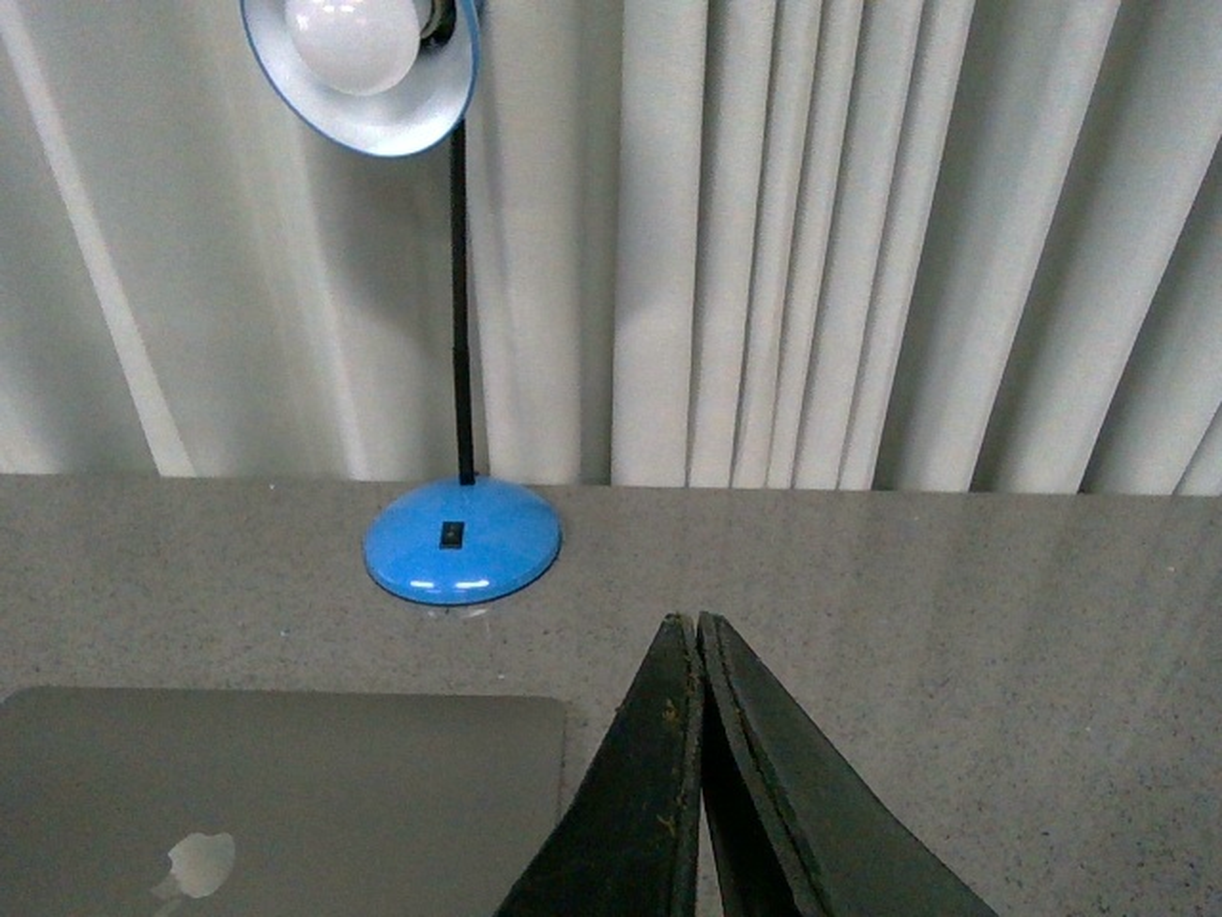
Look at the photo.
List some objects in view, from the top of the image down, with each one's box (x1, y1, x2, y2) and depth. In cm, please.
- white curtain: [0, 0, 1222, 495], 54.5 cm
- blue desk lamp: [241, 0, 561, 606], 35.4 cm
- gray mat: [0, 688, 563, 917], 36.3 cm

